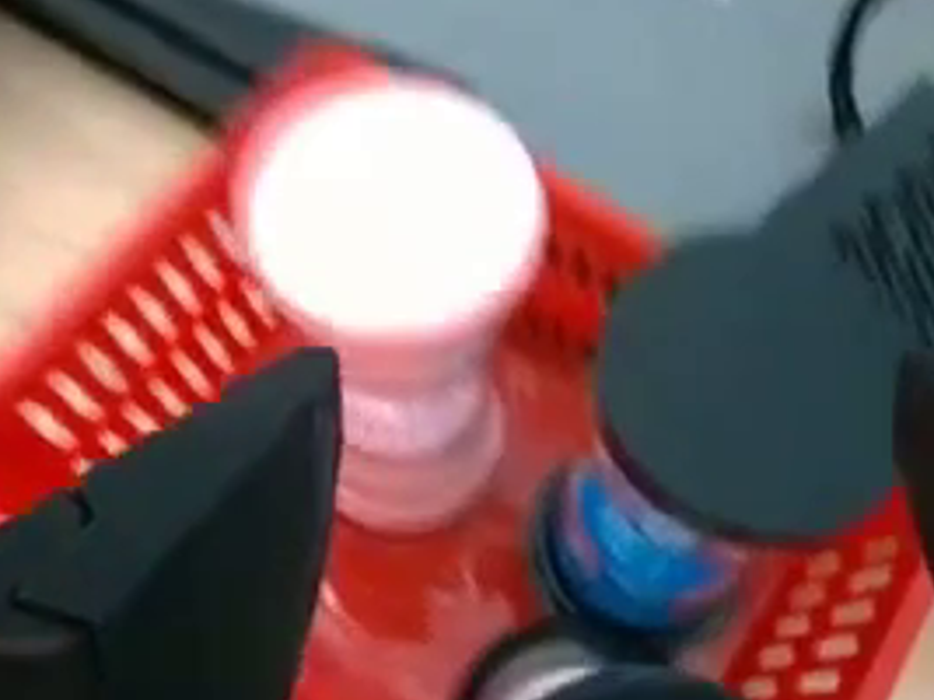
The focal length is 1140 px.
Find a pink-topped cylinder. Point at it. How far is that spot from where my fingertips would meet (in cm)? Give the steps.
Where the fingertips would meet: pixel (613, 395), depth ≈ 10.9 cm
Pink-topped cylinder: pixel (390, 229), depth ≈ 16.7 cm
Forward = object depth − fingertip depth = 16.7 − 10.9 = 5.8 cm
Right of the fingertips ≈ -2.7 cm
Down from the fingertips ≈ -1.4 cm
Straight-line distance = √(forward² + right² + down²) = √(5.8² + (-2.7)² + (-1.4)²) = 6.5 cm
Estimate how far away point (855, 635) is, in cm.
19.6
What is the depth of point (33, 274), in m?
0.272
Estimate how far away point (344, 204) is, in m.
0.168
